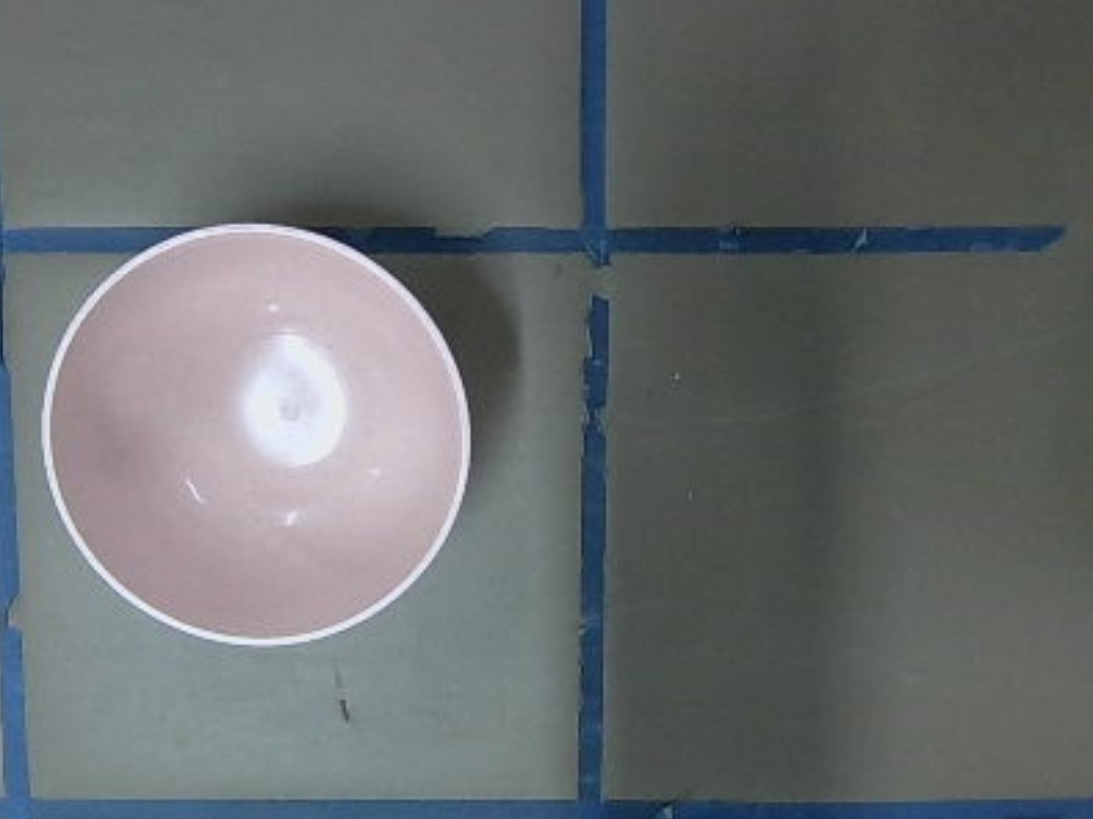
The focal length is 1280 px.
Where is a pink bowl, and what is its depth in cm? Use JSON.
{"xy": [255, 408], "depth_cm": 51.0}
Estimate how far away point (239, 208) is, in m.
0.506
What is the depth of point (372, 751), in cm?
53.5
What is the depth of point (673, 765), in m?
0.535
